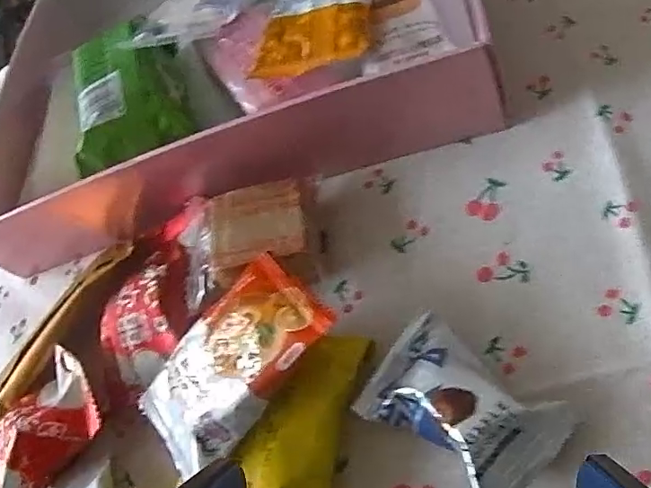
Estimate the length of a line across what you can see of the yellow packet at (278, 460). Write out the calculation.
Physical size ≈ 3.1 cm
Endpoints: (238, 453), (335, 471)
Size in the image = √((335 - 238)² + (471 - 453)²) = 99 px
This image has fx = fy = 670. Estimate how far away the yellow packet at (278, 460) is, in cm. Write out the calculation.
Distance = focal length · physical size / size in the image = 670 · 3.1 / 99 = 21.0 cm
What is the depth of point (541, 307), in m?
0.214
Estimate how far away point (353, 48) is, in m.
0.241
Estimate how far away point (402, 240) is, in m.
0.242
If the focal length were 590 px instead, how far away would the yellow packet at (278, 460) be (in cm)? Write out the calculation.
Distance = focal length · physical size / size in the image = 590 · 3.1 / 99 = 18.5 cm
